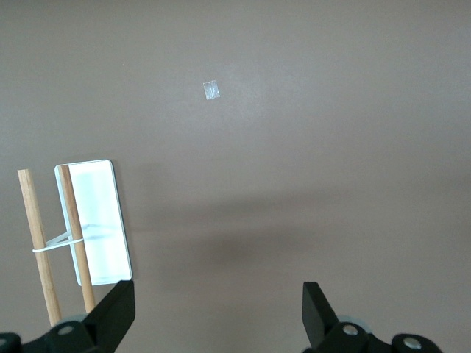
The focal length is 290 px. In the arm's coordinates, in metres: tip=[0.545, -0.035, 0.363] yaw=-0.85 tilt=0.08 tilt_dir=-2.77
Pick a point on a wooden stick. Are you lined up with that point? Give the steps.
Wooden stick: pixel (25, 176)
Spot straight below the gripper: (237, 181)
Gap right in the image ~ -0.291 m
Gap up in the image ~ 0.035 m
Image right, in the arm's axes = (cos(yaw), sin(yaw)) = (cos(-0.85), sin(-0.85)) = (0.660, -0.751)
Image up, in the arm's axes = (-sin(yaw), cos(yaw)) = (0.751, 0.660)
Move = gap right * image right + gap up * image up = -0.291 * (0.660, -0.751) + 0.035 * (0.751, 0.660) = (-0.166, 0.242) m
New position = tip + move = (0.545, -0.035) + (-0.166, 0.242) = (0.379, 0.207) m
Distance to move = sqrt((-0.166)**2 + 0.242**2) = 0.293 m
Lined up (within 0.02 m)? 0.293 >= 0.02, so no
